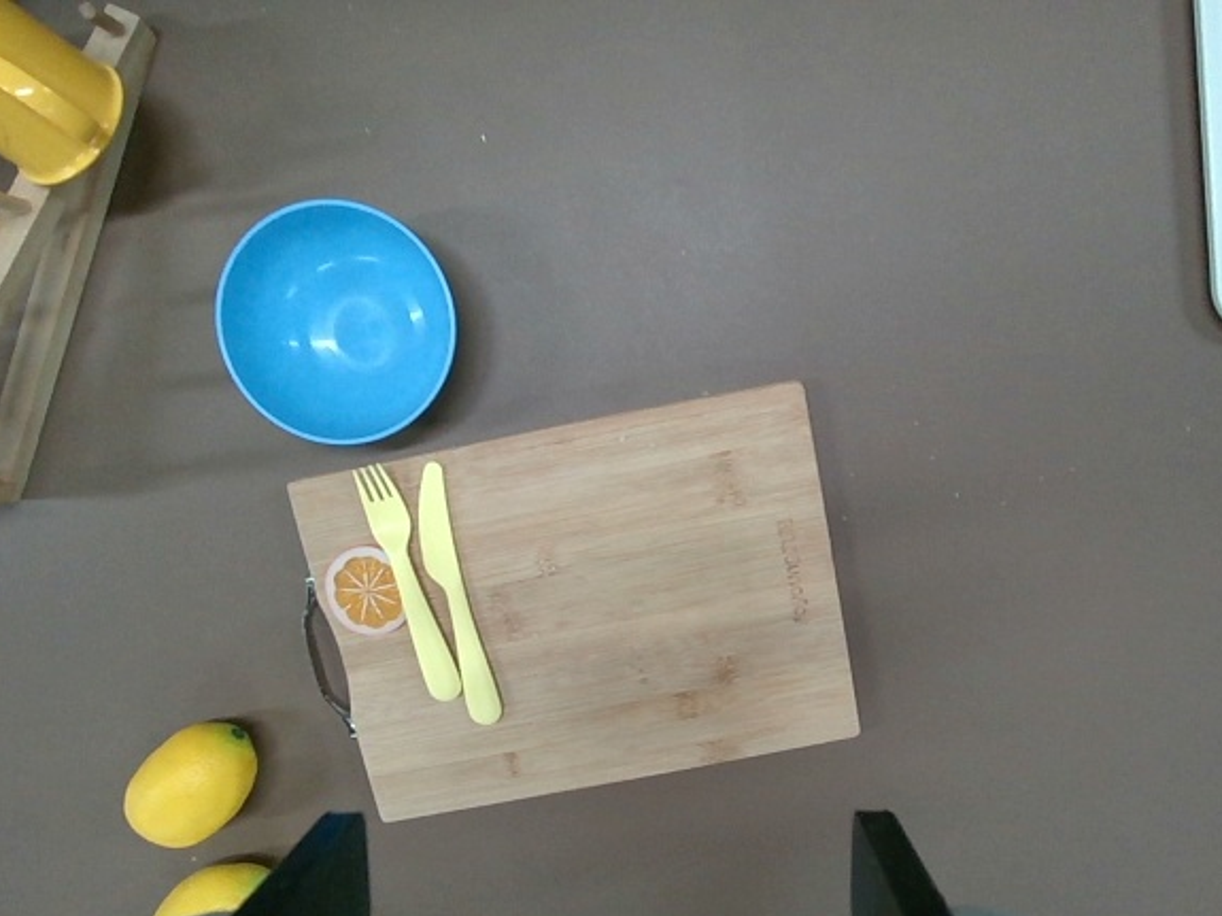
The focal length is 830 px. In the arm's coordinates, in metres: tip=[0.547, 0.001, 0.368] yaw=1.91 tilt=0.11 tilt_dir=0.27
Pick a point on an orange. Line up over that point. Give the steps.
Orange: at (362, 594)
Going straight down, the gripper lands at: (651, 503)
Gap right in the picture ≈ -0.186 m
Gap up in the picture ≈ -0.054 m
Picture right, in the arm's axes = (cos(yaw), sin(yaw)) = (cos(1.91), sin(1.91)) = (-0.333, 0.943)
Picture up, in the arm's axes = (-sin(yaw), cos(yaw)) = (-0.943, -0.333)
Move = gap right × picture right + gap up × picture up = -0.186 × (-0.333, 0.943) + (-0.054) × (-0.943, -0.333) = (0.113, -0.157) m
New position = tip + move = (0.547, 0.001) + (0.113, -0.157) = (0.660, -0.156) m
Distance to move = √(0.113² + (-0.157)²) = 0.193 m
Lined up already (within 0.02 m)? 0.193 ≥ 0.02, so no
